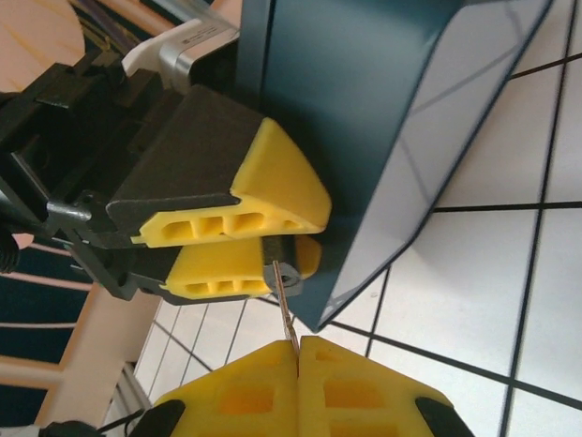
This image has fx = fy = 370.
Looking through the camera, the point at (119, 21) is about 28 in away.
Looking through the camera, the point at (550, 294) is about 8 in away.
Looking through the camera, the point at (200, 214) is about 4 in away.
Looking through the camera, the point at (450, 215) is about 10 in away.
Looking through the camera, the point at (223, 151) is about 5 in away.
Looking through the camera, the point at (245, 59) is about 5 in away.
